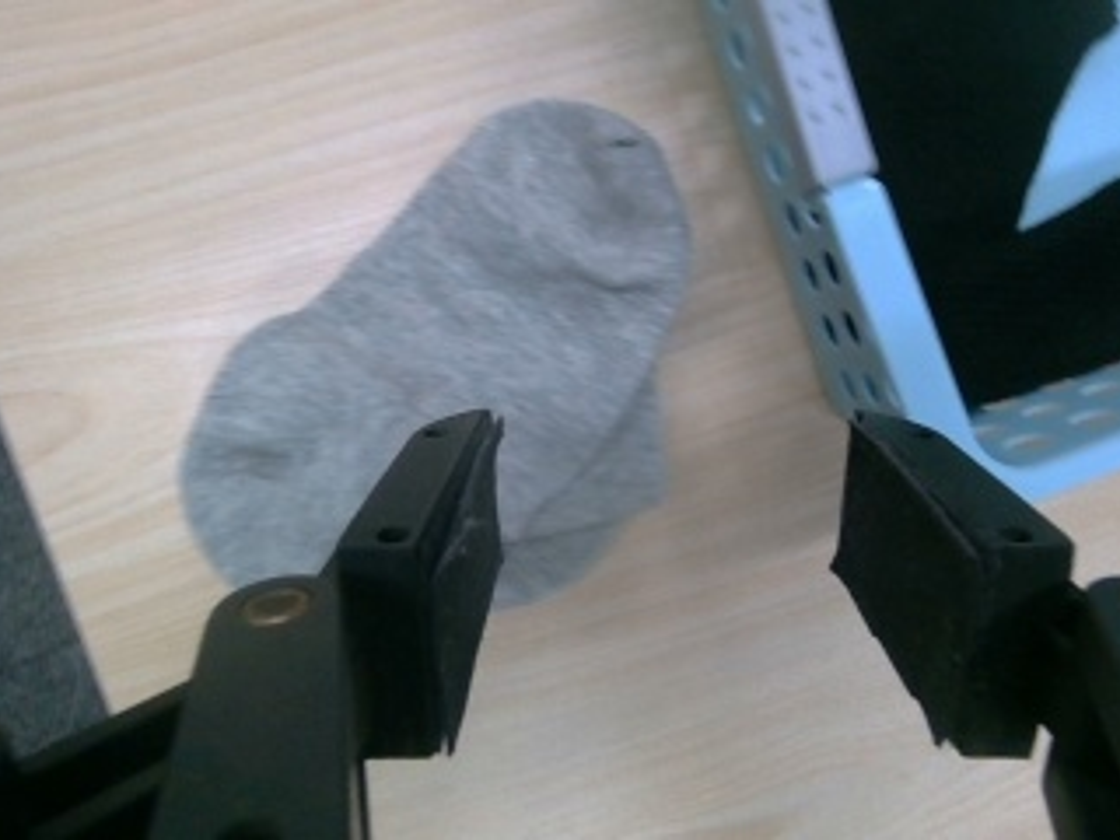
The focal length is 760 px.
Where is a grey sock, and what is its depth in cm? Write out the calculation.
Position in the image: (498, 309)
Endpoints: (354, 264), (602, 540)
Apparent size = sqrt((602 - 354)^2 + (540 - 264)^2) = 371 px
Real size: about 10.1 cm
Distance = focal length * real size / apparent size = 760 * 10.1 / 371 = 20.7 cm
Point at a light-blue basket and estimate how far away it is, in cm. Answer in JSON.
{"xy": [1100, 421], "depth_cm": 15.2}
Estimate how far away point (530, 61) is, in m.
0.21
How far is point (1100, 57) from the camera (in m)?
0.22
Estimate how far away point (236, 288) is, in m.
0.21
